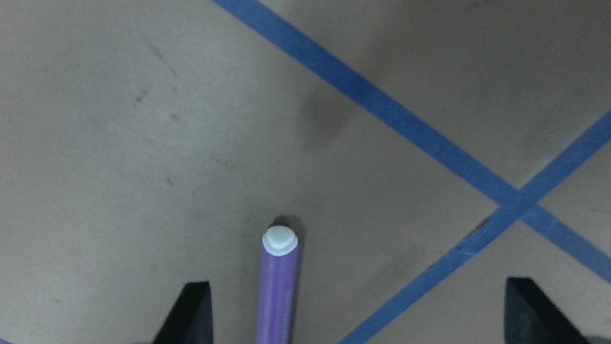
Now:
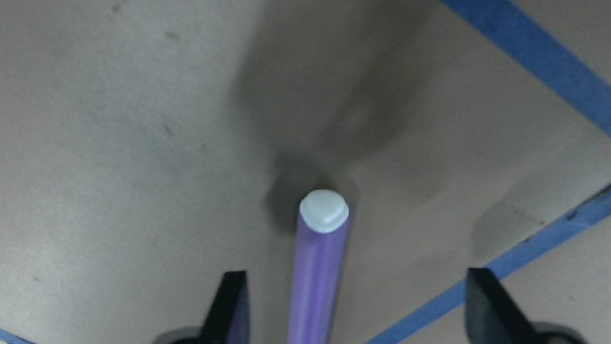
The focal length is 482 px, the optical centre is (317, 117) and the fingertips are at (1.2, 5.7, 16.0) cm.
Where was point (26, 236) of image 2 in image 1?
[55, 264]
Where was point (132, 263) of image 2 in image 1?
[135, 286]
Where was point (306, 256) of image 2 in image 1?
[267, 276]
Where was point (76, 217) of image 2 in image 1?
[95, 248]
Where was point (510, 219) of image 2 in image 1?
[417, 250]
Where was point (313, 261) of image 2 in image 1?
[272, 281]
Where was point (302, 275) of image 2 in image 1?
[266, 292]
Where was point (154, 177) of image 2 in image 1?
[156, 215]
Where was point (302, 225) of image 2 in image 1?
[264, 252]
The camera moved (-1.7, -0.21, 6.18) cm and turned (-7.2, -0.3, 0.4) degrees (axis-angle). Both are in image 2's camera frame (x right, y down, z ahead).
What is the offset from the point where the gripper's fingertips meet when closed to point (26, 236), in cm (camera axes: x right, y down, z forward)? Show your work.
Match in image 1: (55, 264)
Lens distortion: small
Without the rotation = (55, 264) rotated by (7.2, 0.3, -0.4) degrees = (67, 201)
Parallax in x = 67 − 26 = 41 px
Pixels from centre = 67 − 317 = -250 px
Depth = (focal length × move right − pixels from centre × move ahead) ÷ parallax = (482 × (-1.7) − (-250) × 6.18) ÷ 41 = (-819.4 − (-1545)) ÷ 41 = 725.6 ÷ 41 = 17.7 cm
Right of the camera = (x − centre x) × depth ÷ focal length = (26 − 317) × 17.7 ÷ 482 = -10.7 cm
Down from the camera = (y − centre y) × depth ÷ focal length = (236 − 117) × 17.7 ÷ 482 = 4.4 cm
Offset = (right, down, depth) − fingertips = (-10.7, 4.4, 17.7) − (1.2, 5.7, 16.0) = (-11.9, -1.3, 1.7) cm
Between the fingers? no
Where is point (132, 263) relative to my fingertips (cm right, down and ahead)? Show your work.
Match in image 1: (135, 286)
Lens distortion: small
Without the rotation = (135, 286) rotated by (7.2, 0.3, -0.4) degrees = (145, 221)
Parallax in y = 221 − 263 = -42 px
Pixels from centre = 221 − 117 = 104 px
Depth = (focal length × move down − pixels from centre × move ahead) ÷ parallax = (482 × (-0.21) − 104 × 6.18) ÷ (-42) = (-101.22 − 642.72) ÷ (-42) = -743.94 ÷ (-42) = 17.7 cm
Right of the camera = (x − centre x) × depth ÷ focal length = (132 − 317) × 17.7 ÷ 482 = -6.8 cm
Down from the camera = (y − centre y) × depth ÷ focal length = (263 − 117) × 17.7 ÷ 482 = 5.4 cm
Offset = (right, down, depth) − fingertips = (-6.8, 5.4, 17.7) − (1.2, 5.7, 16.0) = (-8.0, -0.3, 1.7) cm
Between the fingers? no
